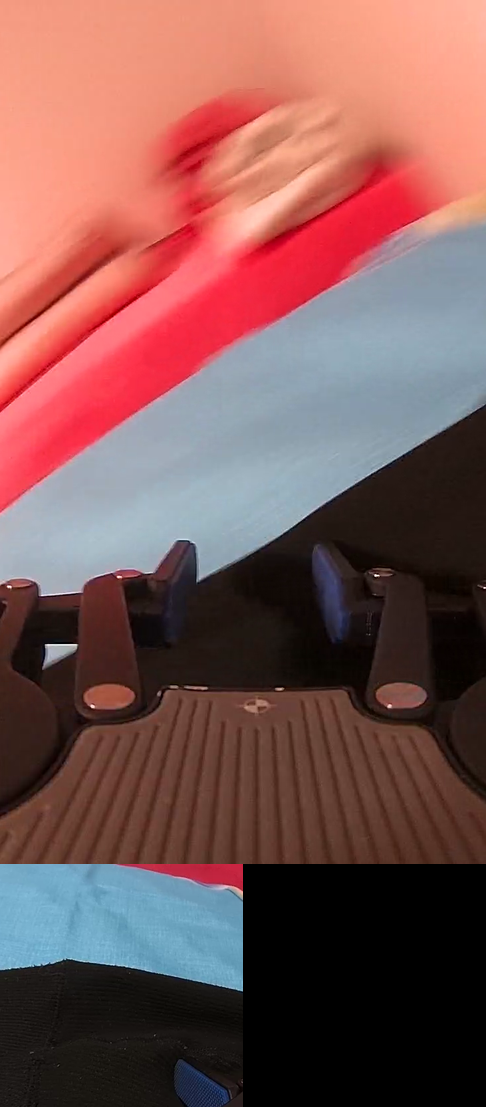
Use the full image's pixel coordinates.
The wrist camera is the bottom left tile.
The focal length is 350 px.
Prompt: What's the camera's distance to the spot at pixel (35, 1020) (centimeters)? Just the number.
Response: 16.0

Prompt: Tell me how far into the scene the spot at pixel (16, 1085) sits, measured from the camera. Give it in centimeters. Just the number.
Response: 12.9

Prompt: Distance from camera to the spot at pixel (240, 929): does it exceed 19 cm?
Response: yes

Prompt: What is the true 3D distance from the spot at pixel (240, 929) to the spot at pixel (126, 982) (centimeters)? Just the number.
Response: 15.7

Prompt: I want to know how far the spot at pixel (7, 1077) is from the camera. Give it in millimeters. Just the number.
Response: 132

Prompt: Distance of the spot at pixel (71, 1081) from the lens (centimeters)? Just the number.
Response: 13.3

